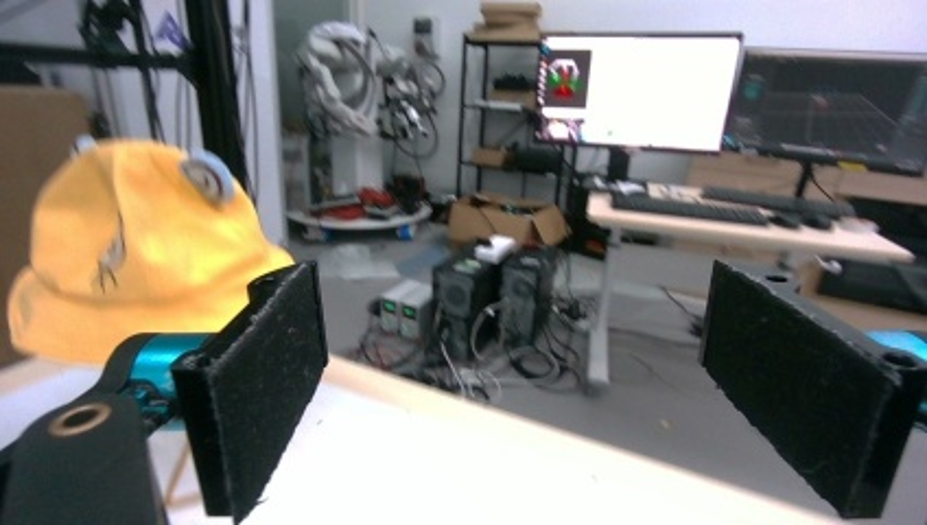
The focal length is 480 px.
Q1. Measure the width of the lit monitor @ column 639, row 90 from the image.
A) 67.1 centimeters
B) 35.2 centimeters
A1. B

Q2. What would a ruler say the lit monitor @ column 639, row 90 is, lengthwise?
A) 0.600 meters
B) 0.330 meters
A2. A

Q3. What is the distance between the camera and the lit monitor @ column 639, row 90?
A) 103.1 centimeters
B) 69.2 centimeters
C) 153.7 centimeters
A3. C

